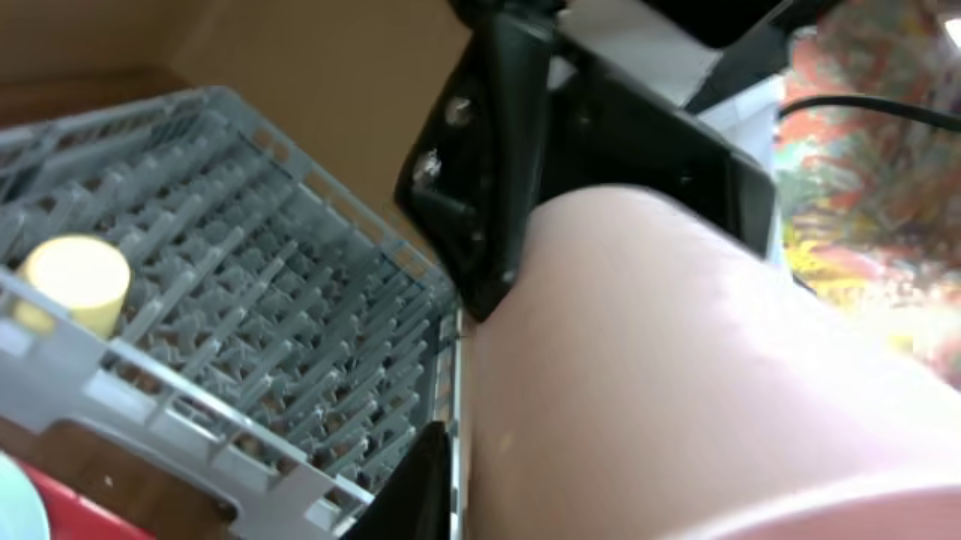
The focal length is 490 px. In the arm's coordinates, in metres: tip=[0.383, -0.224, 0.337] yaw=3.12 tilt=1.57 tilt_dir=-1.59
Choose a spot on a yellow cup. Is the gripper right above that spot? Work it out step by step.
Yellow cup: pixel (75, 278)
Going straight down, the gripper lands: below the picture
Gap right in the picture ≈ -0.146 m
Gap up in the picture ≈ 0.220 m
Picture right, in the arm's axes = (cos(yaw), sin(yaw)) = (cos(3.12), sin(3.12)) = (-1.000, 0.022)
Picture up, in the arm's axes = (-sin(yaw), cos(yaw)) = (-0.022, -1.000)
Move = gap right · picture right + gap up · picture up = -0.146 · (-1.000, 0.022) + 0.220 · (-0.022, -1.000) = (0.141, -0.223) m
New position = tip + move = (0.383, -0.224) + (0.141, -0.223) = (0.524, -0.447) m
Length of the move = √(0.141² + (-0.223)²) = 0.264 m
Lined up (within 0.02 m)? 0.264 ≥ 0.02, so no
